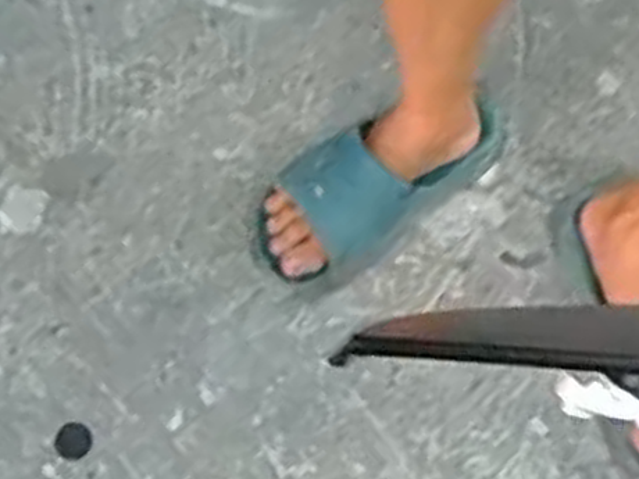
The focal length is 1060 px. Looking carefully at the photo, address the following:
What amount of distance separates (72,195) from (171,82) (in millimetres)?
148

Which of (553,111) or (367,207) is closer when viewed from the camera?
(367,207)

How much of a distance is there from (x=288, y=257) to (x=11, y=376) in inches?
10.35

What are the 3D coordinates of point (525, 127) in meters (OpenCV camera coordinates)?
(0.199, -0.109, 1.027)

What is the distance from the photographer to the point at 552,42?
1.05m

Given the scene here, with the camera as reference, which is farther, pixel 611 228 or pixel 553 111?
pixel 553 111

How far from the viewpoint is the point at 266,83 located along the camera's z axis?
40.38 inches

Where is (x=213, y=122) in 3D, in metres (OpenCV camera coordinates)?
(-0.102, -0.112, 1.010)

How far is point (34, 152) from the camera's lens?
0.99 m

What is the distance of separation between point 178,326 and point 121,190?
0.454 ft

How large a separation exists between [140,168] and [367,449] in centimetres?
32.8

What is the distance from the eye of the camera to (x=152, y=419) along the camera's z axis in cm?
92.2

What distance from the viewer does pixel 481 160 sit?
0.99 m

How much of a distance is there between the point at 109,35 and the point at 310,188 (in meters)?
0.27

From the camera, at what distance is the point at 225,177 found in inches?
39.08

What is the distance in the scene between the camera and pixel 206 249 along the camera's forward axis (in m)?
0.97

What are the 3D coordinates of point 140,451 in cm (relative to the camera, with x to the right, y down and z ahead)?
(-15.3, 18.2, 91.4)

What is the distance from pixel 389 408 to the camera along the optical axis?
93.1 centimetres

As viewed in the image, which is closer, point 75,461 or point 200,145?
point 75,461

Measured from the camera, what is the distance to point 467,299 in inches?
38.04

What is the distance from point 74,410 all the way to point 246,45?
387mm
